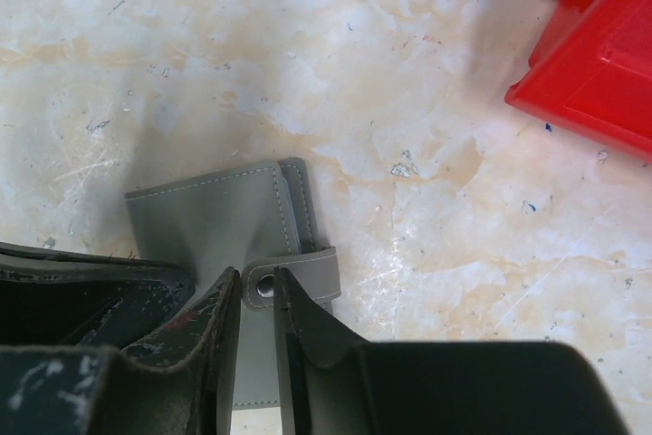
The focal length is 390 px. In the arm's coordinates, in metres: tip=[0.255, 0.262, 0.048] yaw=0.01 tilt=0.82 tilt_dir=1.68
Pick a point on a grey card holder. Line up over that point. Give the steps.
Grey card holder: pixel (229, 217)
Going straight down, the gripper lands at: (261, 268)
Offset right in the picture ≈ -0.014 m
Offset up in the picture ≈ 0.020 m
Picture right, in the arm's axes = (cos(yaw), sin(yaw)) = (cos(0.01), sin(0.01)) = (1.000, 0.010)
Picture up, in the arm's axes = (-sin(yaw), cos(yaw)) = (-0.010, 1.000)
Move = offset right × picture right + offset up × picture up = -0.014 × (1.000, 0.010) + 0.020 × (-0.010, 1.000) = (-0.014, 0.020) m
New position = tip + move = (0.255, 0.262) + (-0.014, 0.020) = (0.241, 0.282) m
Length of the move = √((-0.014)² + 0.020²) = 0.024 m
Already lined up (within 0.02 m)? 0.024 ≥ 0.02, so no
